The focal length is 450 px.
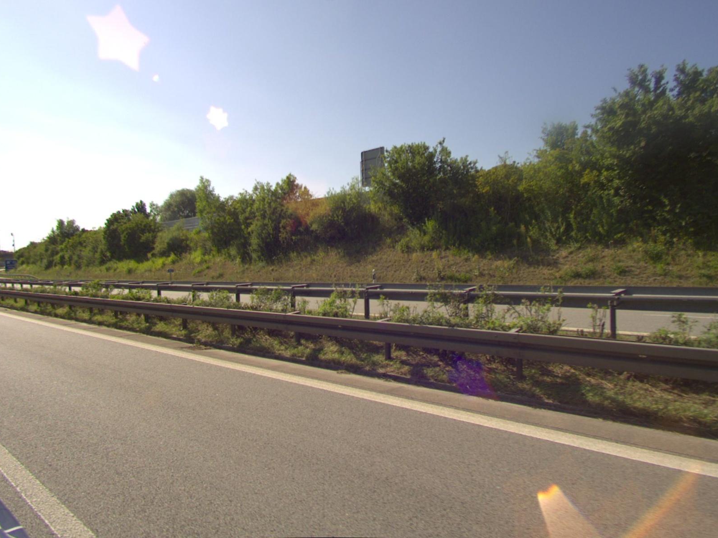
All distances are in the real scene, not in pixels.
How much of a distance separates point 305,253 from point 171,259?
69.5ft

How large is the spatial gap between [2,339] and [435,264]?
20384 millimetres

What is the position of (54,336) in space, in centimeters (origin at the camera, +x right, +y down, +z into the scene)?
(-787, 170, 1115)

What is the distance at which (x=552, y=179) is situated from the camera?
79.2 feet

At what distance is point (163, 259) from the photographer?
5112 cm

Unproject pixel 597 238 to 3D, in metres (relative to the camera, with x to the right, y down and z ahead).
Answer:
(11.19, -1.39, 21.76)

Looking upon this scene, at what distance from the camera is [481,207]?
1035 inches

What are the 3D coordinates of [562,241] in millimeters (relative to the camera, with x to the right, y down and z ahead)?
(10064, -1324, 22879)

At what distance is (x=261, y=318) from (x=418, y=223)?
2277 centimetres

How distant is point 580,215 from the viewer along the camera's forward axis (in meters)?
23.8

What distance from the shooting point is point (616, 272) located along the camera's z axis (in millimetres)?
19648

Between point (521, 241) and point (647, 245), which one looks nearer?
point (647, 245)

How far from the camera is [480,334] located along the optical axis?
5.51 meters

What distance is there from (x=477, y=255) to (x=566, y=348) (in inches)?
813

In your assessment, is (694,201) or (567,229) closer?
(694,201)

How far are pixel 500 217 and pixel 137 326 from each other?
20553 mm

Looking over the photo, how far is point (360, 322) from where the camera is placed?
7247 millimetres

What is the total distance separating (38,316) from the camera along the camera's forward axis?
16873 millimetres

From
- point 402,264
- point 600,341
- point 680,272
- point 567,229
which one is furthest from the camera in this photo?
point 402,264

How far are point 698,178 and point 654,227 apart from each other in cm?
476

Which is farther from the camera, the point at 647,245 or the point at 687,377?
the point at 647,245

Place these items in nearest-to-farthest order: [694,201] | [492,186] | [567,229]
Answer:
[694,201] < [567,229] < [492,186]

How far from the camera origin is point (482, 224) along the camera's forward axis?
25.5 meters
